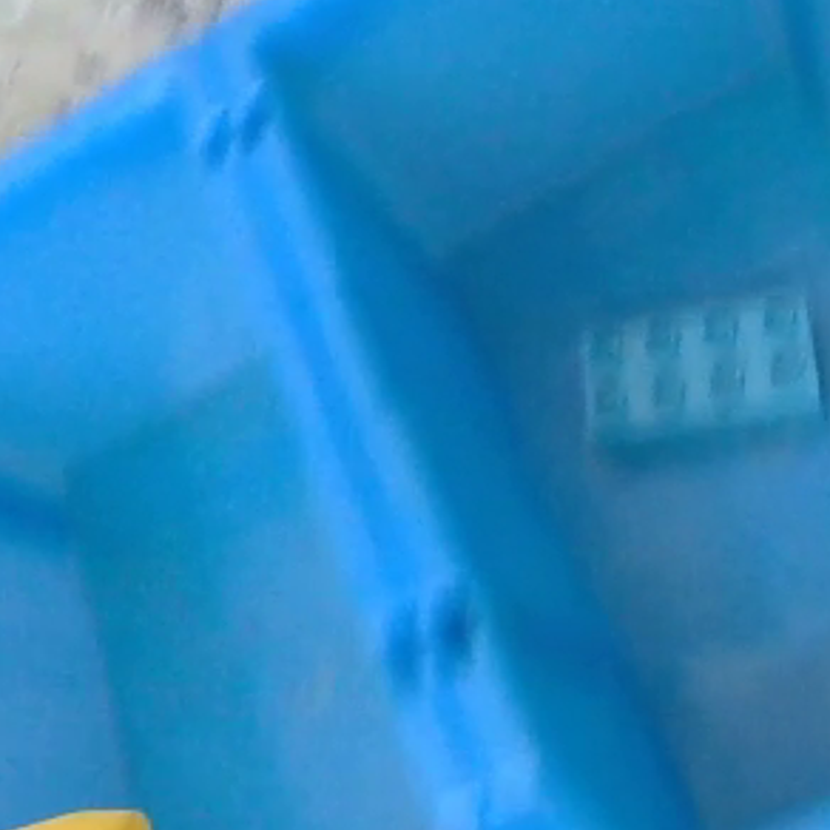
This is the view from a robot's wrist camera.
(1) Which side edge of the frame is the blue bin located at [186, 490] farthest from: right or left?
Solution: Right
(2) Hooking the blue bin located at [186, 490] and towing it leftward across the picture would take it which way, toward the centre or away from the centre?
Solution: Away from the centre
